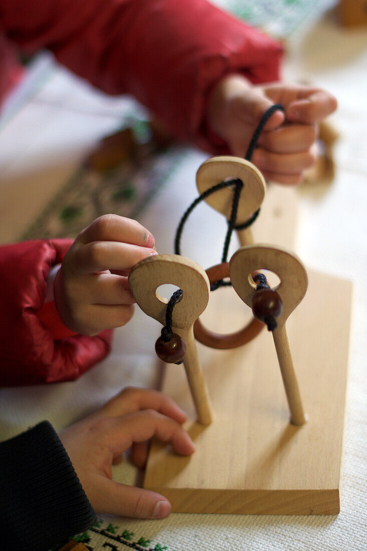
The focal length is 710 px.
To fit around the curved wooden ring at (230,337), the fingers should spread 2.0 in.
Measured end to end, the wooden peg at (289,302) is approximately 3.6 in.
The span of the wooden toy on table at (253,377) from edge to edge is 4.2 in.
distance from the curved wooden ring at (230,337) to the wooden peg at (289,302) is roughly 2.8 in
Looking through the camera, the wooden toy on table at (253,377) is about 17.9 in away.
